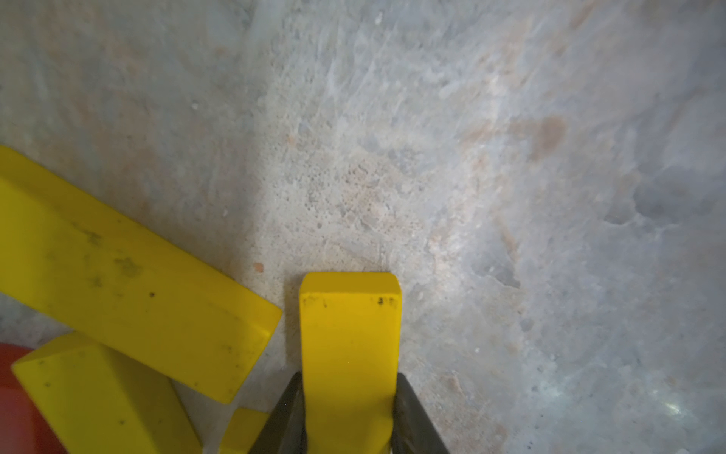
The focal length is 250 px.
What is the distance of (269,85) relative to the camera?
2.59 inches

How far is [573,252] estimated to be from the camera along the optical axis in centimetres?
8.3

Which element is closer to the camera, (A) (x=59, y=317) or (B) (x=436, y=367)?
(A) (x=59, y=317)

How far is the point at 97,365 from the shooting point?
0.235ft

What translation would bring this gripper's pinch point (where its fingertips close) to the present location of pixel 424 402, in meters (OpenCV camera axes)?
(0.027, 0.008, 0.001)

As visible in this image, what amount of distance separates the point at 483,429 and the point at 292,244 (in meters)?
0.102

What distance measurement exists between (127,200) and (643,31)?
14.5 centimetres

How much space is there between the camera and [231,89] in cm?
6.6

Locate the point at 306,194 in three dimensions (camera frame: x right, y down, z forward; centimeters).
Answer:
(-1.3, -1.1, 7.4)

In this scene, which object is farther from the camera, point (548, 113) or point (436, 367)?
point (436, 367)

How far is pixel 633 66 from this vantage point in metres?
0.069

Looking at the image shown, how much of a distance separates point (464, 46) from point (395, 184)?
3.7 cm

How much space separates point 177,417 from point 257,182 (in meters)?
0.082

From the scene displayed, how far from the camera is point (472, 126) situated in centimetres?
7.1

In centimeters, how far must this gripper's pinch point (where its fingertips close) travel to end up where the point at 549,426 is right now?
8.2

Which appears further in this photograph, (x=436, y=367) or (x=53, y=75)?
(x=436, y=367)

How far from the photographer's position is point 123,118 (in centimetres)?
6.6

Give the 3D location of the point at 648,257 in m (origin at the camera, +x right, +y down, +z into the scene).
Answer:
(0.098, 0.006, 0.084)

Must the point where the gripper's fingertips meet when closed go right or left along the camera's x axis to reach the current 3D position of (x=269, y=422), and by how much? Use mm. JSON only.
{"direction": "left", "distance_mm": 23}

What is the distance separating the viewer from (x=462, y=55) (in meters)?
0.066

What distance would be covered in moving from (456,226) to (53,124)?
0.113 m

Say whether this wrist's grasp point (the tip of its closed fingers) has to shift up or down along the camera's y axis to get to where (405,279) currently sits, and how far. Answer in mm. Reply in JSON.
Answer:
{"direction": "up", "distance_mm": 37}

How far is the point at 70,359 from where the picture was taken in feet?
0.231

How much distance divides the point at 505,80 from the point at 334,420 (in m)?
0.105

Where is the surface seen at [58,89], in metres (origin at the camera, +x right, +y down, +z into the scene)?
(-0.074, -0.035, 0.063)
